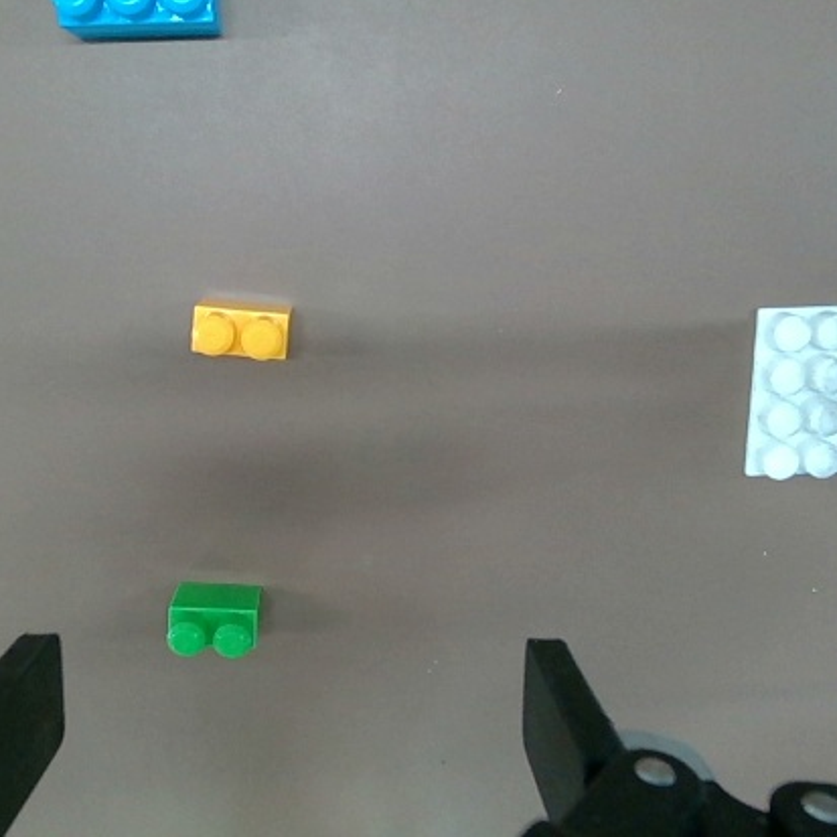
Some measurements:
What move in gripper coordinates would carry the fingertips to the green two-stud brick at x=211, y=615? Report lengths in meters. Measured from the fingertips in gripper coordinates, the green two-stud brick at x=211, y=615 lies 0.087 m left, 0.154 m down and 0.383 m forward.
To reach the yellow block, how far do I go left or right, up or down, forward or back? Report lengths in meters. To touch the yellow block, the robot must shift its gripper 0.068 m left, 0.051 m up and 0.350 m forward.
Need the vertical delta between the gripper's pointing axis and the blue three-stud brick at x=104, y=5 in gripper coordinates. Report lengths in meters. The gripper-frame vertical offset from the gripper line to the blue three-stud brick at x=104, y=5 comes out to 0.247 m up.
